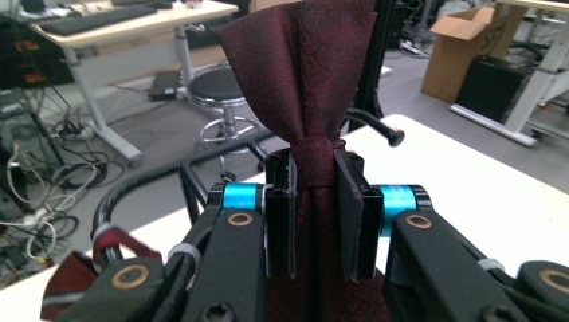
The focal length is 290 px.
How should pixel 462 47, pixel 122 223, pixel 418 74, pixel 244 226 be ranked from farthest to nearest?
pixel 418 74 > pixel 462 47 > pixel 122 223 > pixel 244 226

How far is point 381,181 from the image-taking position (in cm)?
44.0

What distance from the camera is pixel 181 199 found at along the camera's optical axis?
128.7 centimetres

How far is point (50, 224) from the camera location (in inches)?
44.89

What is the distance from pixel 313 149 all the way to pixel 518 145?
2.046 metres

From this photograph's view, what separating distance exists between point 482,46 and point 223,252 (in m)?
2.227

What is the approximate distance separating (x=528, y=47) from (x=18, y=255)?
3998 mm

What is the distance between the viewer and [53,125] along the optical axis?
1638mm

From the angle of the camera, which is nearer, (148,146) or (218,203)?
(218,203)

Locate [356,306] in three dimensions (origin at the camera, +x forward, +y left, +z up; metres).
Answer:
(0.082, -0.020, -0.041)

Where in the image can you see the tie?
(302, 74)

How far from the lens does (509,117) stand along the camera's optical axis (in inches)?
67.83

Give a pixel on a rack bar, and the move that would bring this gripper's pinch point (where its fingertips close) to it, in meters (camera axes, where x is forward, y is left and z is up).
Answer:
(376, 128), offset (0.096, -0.056, 0.031)

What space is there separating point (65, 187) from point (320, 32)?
1.607 metres

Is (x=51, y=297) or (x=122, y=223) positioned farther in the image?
(x=122, y=223)

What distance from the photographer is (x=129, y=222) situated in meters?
1.189

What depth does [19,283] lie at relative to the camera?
1.074 feet

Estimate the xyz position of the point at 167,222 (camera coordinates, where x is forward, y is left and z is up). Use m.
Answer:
(0.397, 0.161, -0.083)

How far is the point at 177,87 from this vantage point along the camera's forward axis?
6.705 feet
